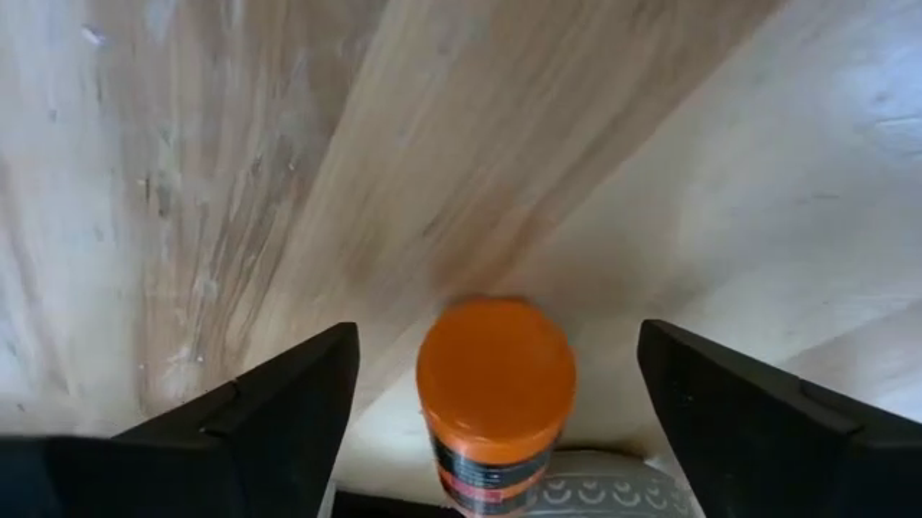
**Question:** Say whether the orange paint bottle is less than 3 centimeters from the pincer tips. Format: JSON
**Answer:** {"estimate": true}

